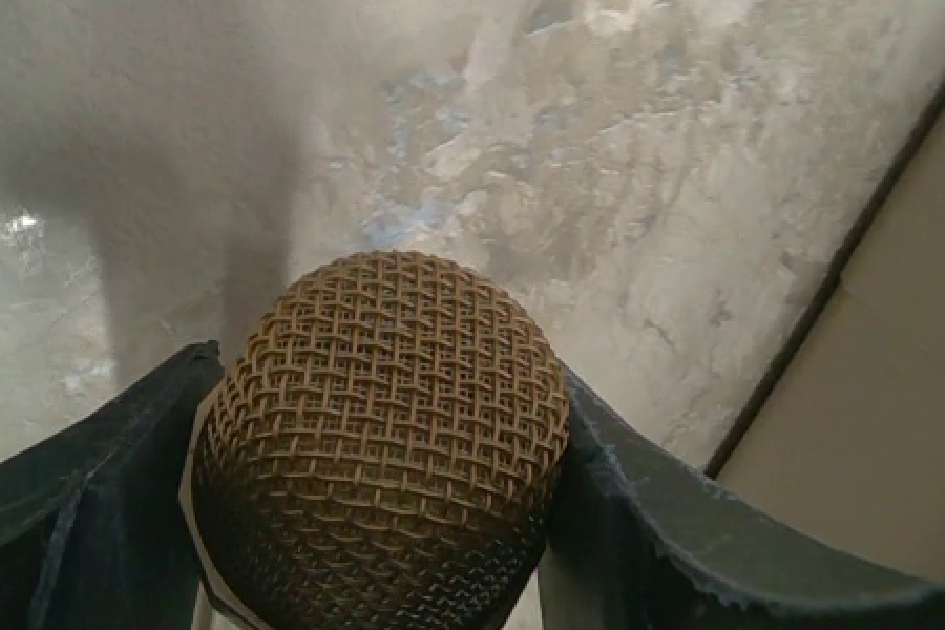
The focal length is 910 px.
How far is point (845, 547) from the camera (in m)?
0.291
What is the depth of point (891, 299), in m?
0.281
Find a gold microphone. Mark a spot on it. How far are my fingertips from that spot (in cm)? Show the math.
Where the fingertips would meet: pixel (374, 368), depth ≈ 14.8 cm
Gold microphone: pixel (381, 427), depth ≈ 10.9 cm
Ahead = object depth - fingertip depth = 10.9 - 14.8 = -3.9 cm
Right of the fingertips ≈ 0.3 cm
Down from the fingertips ≈ 0.1 cm
Total distance = √(ahead² + right² + down²) = √((-3.9)² + 0.3² + 0.1²) = 3.9 cm
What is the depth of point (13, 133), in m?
0.138
